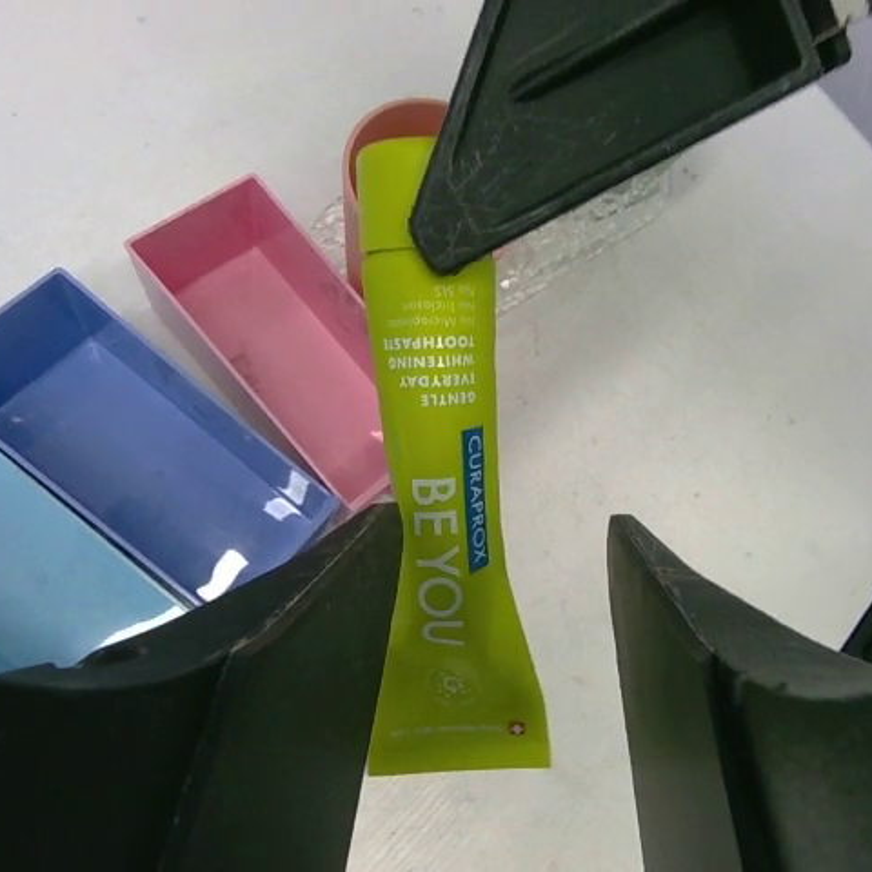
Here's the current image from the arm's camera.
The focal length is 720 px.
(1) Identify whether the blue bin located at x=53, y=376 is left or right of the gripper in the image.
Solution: Left
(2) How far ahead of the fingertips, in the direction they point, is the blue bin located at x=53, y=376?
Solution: 17.5 cm
